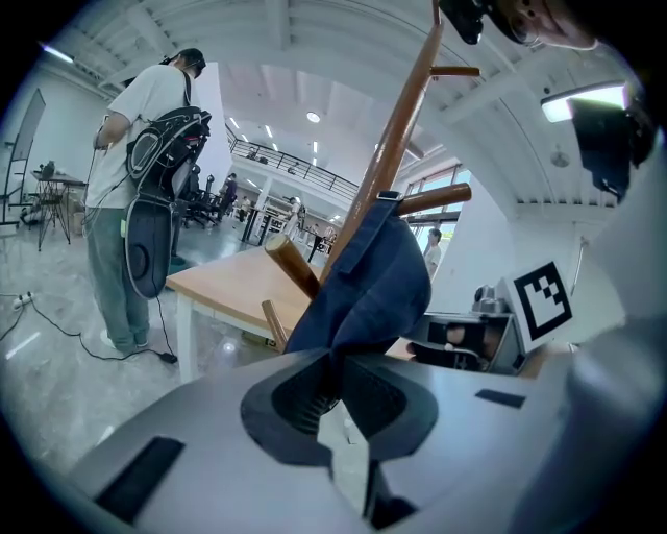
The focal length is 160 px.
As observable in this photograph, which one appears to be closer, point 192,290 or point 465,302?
point 192,290

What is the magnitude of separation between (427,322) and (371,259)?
104mm

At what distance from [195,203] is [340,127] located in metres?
5.50

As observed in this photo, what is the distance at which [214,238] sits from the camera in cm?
246.2

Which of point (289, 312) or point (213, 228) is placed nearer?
point (289, 312)

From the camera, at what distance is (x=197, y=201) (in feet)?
8.05

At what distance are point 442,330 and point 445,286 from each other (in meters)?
3.41

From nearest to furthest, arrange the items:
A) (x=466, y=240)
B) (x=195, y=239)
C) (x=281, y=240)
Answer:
1. (x=281, y=240)
2. (x=195, y=239)
3. (x=466, y=240)

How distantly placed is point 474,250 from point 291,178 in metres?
6.61

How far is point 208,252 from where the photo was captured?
5.993 ft

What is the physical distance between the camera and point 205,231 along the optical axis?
2609 mm

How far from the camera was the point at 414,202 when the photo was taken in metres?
0.12

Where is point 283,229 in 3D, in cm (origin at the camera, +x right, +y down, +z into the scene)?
(-148.6, -118.9, 467.4)

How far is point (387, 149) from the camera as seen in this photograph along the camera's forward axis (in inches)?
5.50

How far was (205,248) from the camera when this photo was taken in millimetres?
1880

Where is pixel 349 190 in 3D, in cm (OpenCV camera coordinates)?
(76.8, -340.9, 642.0)

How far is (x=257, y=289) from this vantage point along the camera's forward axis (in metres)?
0.51

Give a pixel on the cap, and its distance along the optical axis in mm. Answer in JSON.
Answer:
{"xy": [365, 283], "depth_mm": 106}
